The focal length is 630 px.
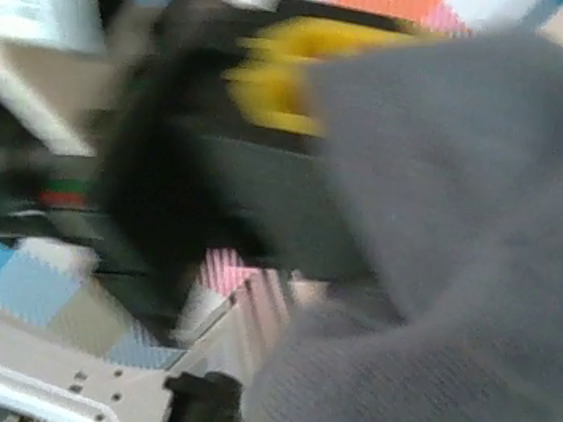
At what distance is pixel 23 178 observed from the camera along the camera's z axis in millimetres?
180

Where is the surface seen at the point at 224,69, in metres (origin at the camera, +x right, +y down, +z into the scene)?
(-0.014, -0.034, 0.152)

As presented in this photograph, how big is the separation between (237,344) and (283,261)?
583 mm

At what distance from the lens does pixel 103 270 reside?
153 millimetres

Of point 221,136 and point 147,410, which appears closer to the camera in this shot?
point 221,136

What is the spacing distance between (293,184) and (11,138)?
0.093 metres

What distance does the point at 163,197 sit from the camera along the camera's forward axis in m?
0.148

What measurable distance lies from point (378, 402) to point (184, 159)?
0.320ft

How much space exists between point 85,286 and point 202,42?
658 millimetres

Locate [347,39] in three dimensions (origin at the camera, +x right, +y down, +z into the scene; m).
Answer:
(0.016, -0.041, 0.153)

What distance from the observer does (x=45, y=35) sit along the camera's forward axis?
0.132 meters

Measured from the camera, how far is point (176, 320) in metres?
0.162

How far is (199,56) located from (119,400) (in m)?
0.354

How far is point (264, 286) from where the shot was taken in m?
0.758

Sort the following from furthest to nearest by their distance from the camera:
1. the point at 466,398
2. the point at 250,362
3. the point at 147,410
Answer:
1. the point at 250,362
2. the point at 147,410
3. the point at 466,398

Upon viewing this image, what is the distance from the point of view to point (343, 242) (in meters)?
0.147

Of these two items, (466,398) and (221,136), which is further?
(221,136)

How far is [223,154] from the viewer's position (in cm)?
14.1

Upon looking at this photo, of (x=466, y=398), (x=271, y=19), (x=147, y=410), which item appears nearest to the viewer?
(x=466, y=398)

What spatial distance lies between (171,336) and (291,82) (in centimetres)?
7.6

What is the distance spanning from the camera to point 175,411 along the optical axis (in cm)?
45.1

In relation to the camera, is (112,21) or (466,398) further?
(112,21)

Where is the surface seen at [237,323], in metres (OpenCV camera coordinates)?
(-0.053, 0.137, 0.757)
